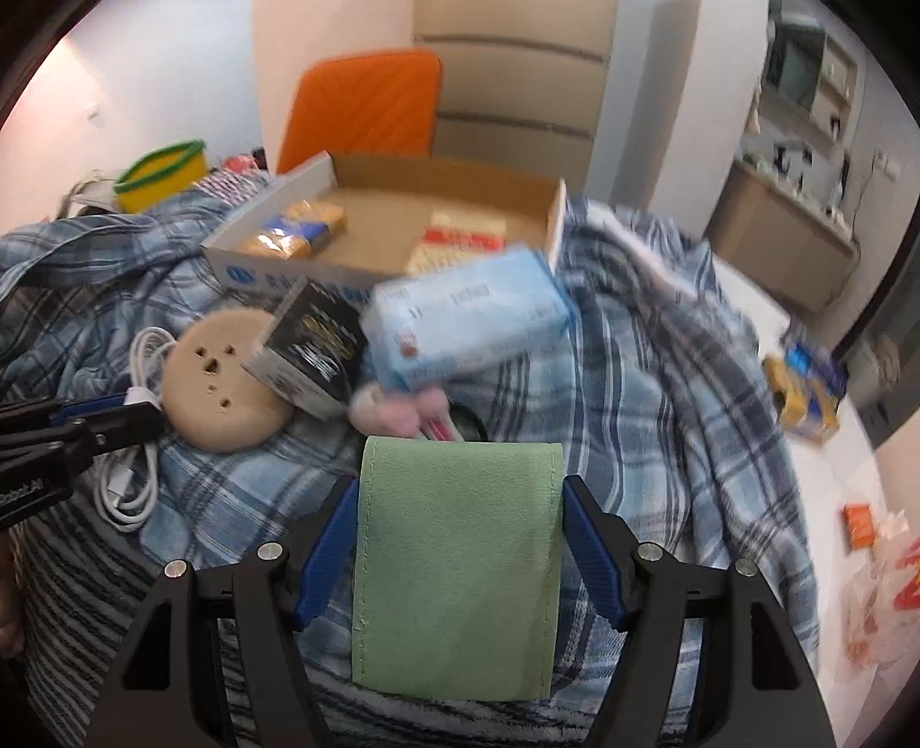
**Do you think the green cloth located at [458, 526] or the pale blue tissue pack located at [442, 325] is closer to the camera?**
The green cloth, I think.

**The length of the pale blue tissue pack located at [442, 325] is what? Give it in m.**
I'd say 0.082 meters.

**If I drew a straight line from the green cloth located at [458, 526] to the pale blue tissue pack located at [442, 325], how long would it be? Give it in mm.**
Close to 72 millimeters.

